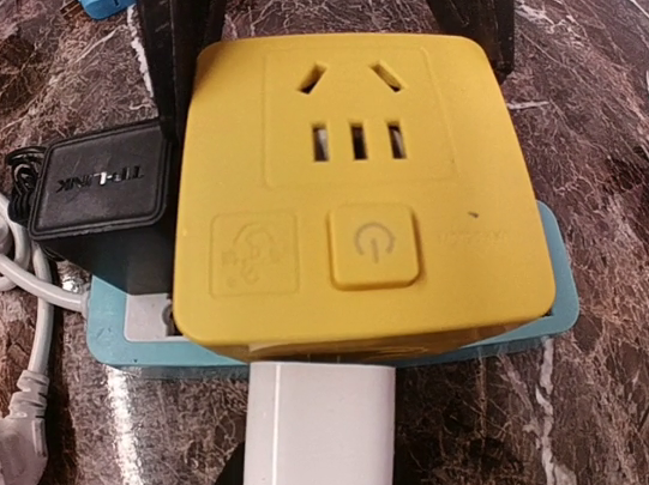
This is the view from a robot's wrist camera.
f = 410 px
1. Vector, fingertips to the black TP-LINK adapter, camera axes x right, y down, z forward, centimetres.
(-4.4, -6.6, -1.7)
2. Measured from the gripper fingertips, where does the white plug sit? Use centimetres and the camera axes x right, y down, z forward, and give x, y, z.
(0.0, -2.0, -3.1)
